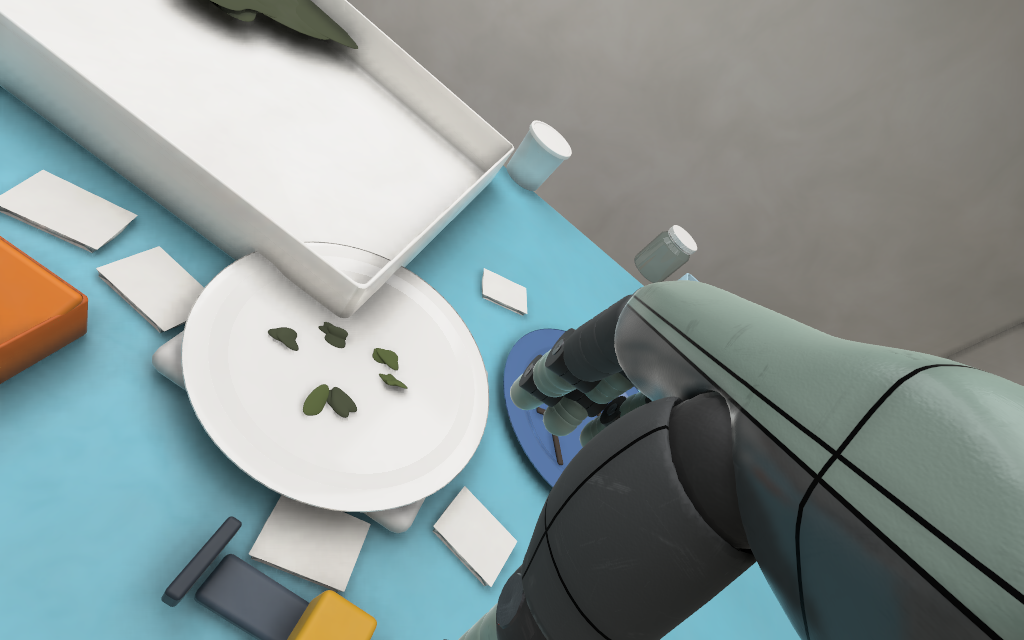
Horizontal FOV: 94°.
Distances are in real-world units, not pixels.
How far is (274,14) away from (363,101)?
179 millimetres

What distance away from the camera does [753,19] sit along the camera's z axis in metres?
1.931

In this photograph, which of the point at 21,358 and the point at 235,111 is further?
the point at 235,111

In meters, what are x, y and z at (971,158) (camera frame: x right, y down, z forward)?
(1.879, -0.660, 1.968)

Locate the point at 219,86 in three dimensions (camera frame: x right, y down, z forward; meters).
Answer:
(-0.410, -0.327, 0.674)

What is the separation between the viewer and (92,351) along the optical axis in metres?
0.410

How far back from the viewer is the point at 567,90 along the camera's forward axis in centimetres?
228.6

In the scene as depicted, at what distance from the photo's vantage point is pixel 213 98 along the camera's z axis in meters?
0.655

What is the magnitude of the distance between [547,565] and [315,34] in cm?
96.7

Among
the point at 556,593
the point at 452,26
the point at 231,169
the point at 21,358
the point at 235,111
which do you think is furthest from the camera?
the point at 452,26

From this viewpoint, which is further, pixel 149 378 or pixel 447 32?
pixel 447 32

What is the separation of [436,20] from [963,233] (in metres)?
2.578

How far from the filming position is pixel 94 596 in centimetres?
32.9

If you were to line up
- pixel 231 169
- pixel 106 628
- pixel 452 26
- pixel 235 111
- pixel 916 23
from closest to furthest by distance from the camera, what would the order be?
pixel 106 628 → pixel 231 169 → pixel 235 111 → pixel 916 23 → pixel 452 26

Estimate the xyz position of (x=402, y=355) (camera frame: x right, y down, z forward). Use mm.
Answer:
(-126, 41, 554)

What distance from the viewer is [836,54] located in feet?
6.277

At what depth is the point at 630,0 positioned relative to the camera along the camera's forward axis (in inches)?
79.44

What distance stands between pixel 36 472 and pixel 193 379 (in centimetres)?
11.2

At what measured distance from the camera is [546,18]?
2.147 m

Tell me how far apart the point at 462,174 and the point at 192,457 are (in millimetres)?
667

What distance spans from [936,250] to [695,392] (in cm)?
284.4

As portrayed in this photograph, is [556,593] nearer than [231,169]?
Yes

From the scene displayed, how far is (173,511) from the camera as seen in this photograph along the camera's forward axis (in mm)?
380
